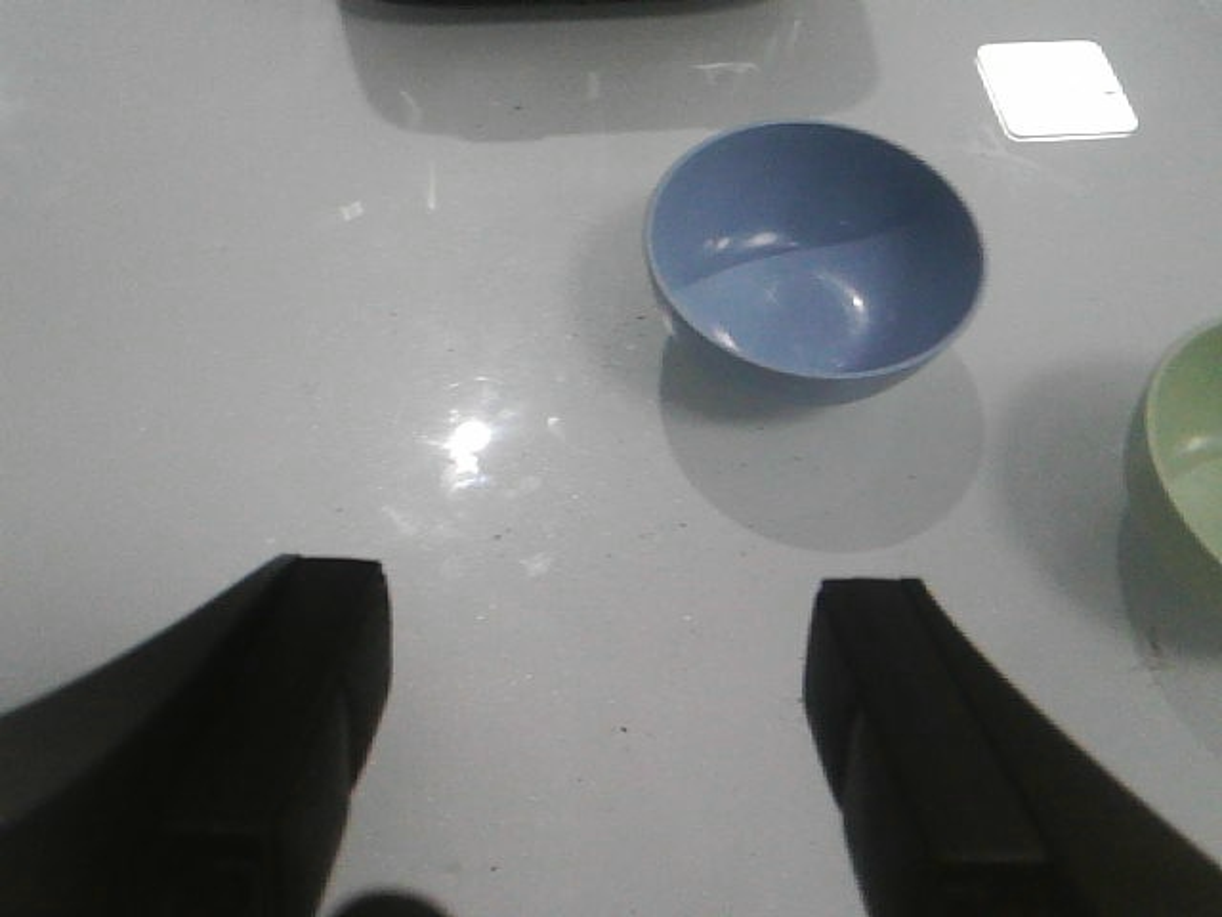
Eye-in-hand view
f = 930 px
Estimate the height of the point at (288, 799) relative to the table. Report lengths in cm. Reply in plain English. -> Measured up from the table, the point at (288, 799) is at 24.7 cm.
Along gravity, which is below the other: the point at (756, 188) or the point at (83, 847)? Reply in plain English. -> Of the point at (756, 188) and the point at (83, 847), the point at (756, 188) is lower.
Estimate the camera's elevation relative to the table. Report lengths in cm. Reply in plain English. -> The lens's height over the table is 32.9 cm.
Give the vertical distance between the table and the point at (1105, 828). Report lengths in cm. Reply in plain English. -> Relative to the table, the height of the point at (1105, 828) is 25.1 cm.
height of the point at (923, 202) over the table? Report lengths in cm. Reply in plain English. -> Measured up from the table, the point at (923, 202) is at 4.4 cm.
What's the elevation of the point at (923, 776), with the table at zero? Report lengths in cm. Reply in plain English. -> Measured up from the table, the point at (923, 776) is at 24.6 cm.
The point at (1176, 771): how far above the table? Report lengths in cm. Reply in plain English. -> Relative to the table, the height of the point at (1176, 771) is 0.0 cm.
